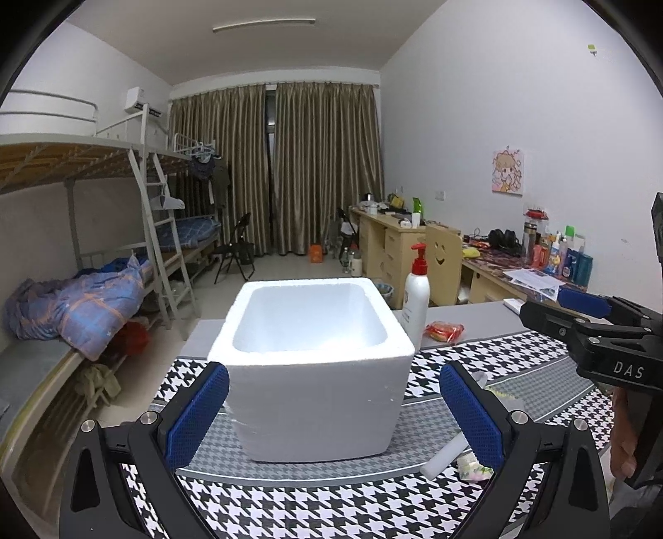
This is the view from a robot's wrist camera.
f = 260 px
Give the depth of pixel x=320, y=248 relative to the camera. 138 in.
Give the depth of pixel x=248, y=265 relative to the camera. 133 in.
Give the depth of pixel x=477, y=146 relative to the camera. 59 in.
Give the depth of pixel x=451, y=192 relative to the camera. 78 in.
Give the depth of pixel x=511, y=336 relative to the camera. 19 in.
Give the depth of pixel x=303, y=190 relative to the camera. 141 in.
